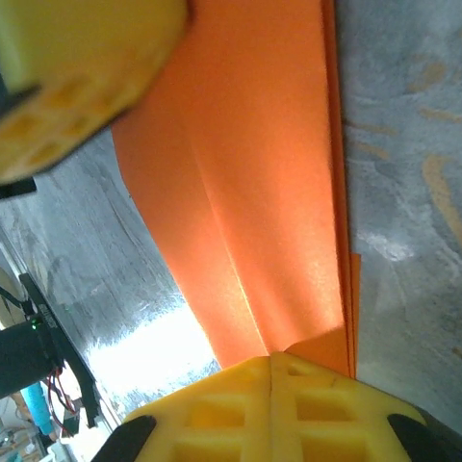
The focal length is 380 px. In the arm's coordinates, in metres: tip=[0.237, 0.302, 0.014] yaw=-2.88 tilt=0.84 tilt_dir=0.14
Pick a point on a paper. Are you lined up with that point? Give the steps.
Paper: pixel (257, 184)
Spot straight below the gripper: (279, 369)
Gap right in the image ~ -0.003 m
Gap up in the image ~ 0.048 m
Image right, in the arm's axes = (cos(yaw), sin(yaw)) = (cos(-2.88), sin(-2.88)) = (-0.966, -0.259)
Image up, in the arm's axes = (-sin(yaw), cos(yaw)) = (0.259, -0.966)
Move = gap right * image right + gap up * image up = -0.003 * (-0.966, -0.259) + 0.048 * (0.259, -0.966) = (0.015, -0.046) m
Target = tip + move = (0.237, 0.302) + (0.015, -0.046) = (0.252, 0.256) m
Distance to move = sqrt(0.015**2 + (-0.046)**2) = 0.048 m
Lined up (within 0.02 m)? 0.048 >= 0.02, so no
